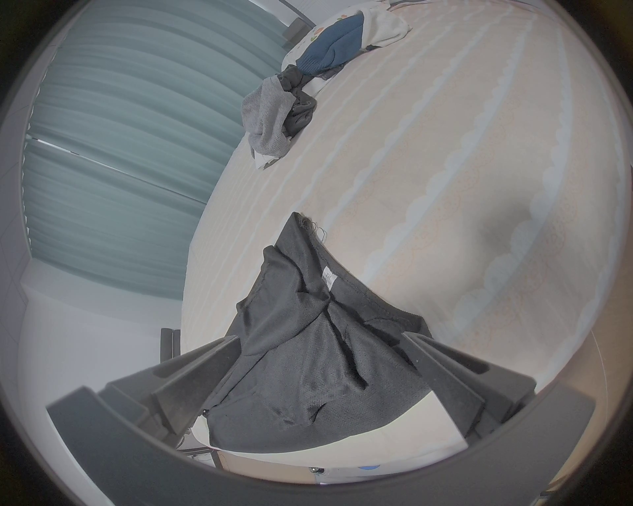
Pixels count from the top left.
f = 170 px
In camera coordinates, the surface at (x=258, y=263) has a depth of 279 mm.
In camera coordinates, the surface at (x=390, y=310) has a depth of 119 mm.
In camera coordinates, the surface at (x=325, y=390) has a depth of 120 mm.
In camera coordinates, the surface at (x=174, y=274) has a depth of 1742 mm.
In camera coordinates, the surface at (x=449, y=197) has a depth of 107 mm.
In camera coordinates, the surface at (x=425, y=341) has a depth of 70 mm.
